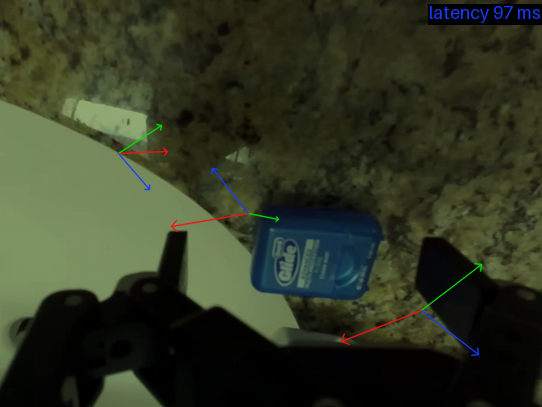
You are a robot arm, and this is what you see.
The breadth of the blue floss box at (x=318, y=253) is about fifty millimetres.
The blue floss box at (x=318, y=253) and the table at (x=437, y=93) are seventy-seven millimetres apart.
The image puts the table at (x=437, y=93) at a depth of one hundred sixty-two millimetres.
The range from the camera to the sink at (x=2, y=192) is one hundred eighty-nine millimetres.
